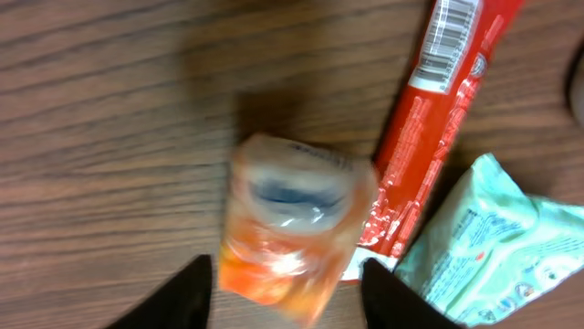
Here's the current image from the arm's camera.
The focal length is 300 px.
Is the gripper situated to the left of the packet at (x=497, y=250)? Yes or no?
yes
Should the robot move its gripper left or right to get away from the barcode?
left
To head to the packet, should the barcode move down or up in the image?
down
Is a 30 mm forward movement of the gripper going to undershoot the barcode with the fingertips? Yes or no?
yes
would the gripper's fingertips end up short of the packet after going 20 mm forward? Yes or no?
yes
